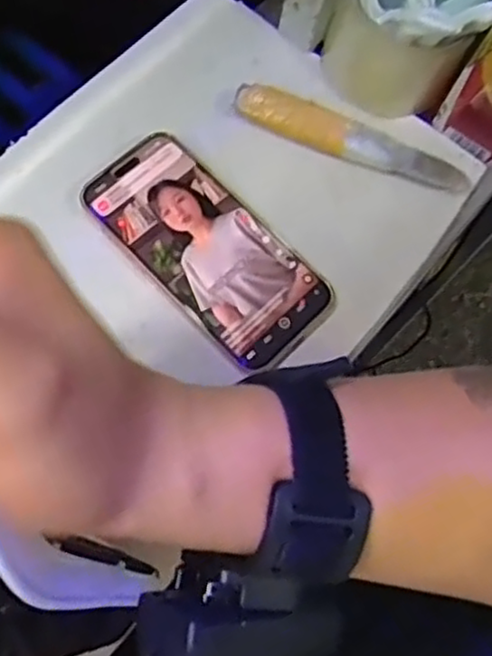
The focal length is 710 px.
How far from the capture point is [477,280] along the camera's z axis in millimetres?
1539

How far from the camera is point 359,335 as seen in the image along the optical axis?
0.454 m

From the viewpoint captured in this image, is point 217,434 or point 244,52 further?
point 244,52

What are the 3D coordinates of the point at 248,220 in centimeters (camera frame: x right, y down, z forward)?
(0.1, -7.0, 45.5)

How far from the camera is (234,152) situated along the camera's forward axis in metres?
0.487

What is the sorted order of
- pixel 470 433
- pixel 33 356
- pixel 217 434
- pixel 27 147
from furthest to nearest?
pixel 27 147 → pixel 470 433 → pixel 217 434 → pixel 33 356

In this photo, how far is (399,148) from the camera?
480 mm

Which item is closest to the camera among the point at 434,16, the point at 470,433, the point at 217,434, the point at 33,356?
the point at 33,356

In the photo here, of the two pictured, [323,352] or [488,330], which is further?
[488,330]

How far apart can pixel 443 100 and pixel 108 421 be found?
0.406 m

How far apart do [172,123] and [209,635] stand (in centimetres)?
36.0

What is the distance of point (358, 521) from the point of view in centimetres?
23.3

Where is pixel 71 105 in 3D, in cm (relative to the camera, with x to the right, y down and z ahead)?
(-12.4, -15.9, 48.7)

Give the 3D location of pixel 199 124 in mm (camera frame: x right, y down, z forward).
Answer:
(-34, -146, 495)

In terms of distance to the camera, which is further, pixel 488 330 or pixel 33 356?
pixel 488 330

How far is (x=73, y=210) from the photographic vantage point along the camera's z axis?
461 mm

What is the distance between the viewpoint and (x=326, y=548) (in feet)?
0.754

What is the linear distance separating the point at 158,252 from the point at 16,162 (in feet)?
0.405

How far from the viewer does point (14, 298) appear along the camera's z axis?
187 millimetres

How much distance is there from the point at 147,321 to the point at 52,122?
16.6 cm

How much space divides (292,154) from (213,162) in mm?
56

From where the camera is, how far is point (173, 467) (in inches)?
8.01
